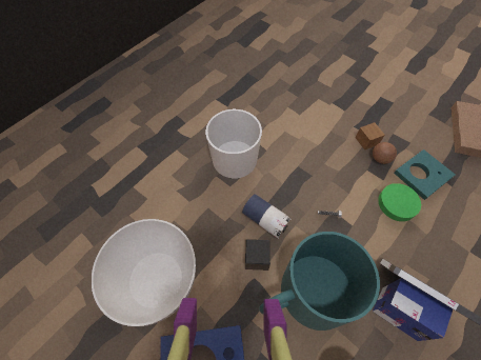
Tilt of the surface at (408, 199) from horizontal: 0°
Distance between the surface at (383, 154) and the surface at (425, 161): 7.3 cm
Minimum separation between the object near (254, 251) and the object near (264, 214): 1.3 cm
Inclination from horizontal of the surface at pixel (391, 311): 89°
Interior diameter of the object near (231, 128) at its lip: 7.5 cm
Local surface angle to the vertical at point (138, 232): 14°
